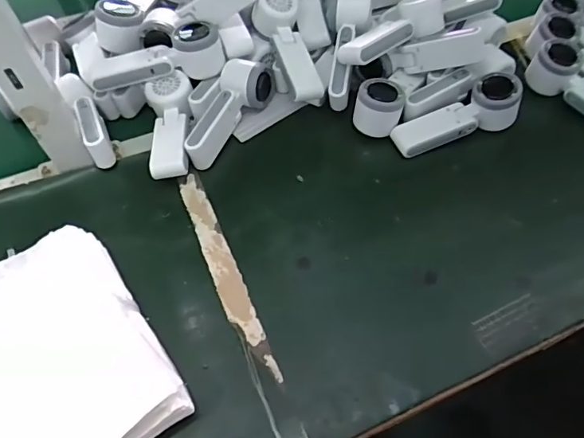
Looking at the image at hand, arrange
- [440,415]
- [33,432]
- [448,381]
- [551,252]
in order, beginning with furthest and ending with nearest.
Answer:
[440,415] > [551,252] > [448,381] > [33,432]

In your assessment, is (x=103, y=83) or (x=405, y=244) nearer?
(x=405, y=244)

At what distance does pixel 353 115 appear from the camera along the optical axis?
604 mm

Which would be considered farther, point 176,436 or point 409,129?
point 409,129

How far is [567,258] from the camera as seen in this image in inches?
18.12

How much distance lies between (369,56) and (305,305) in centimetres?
30.5

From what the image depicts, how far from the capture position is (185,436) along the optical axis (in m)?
0.401

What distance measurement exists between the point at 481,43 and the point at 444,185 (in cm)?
18.9

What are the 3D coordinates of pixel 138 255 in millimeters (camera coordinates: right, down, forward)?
(-161, 38, 507)

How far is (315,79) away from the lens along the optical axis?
60.5cm

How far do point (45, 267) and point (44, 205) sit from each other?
0.101 m

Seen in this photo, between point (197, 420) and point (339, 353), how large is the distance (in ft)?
0.452

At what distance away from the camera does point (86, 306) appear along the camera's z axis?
1.470ft

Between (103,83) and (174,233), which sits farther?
(103,83)

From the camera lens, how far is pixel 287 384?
1.394 feet

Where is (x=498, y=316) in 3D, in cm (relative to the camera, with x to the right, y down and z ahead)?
(20.1, 9.5, 44.8)

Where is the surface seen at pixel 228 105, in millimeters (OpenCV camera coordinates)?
(-78, -140, 587)

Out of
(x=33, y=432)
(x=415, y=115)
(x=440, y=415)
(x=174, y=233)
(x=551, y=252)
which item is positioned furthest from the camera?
(x=440, y=415)

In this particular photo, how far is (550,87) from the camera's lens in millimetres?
605

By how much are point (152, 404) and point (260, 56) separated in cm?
45.8

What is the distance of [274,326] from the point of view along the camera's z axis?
0.461 meters

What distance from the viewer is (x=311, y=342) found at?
44.9 centimetres

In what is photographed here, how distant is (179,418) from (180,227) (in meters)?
0.209
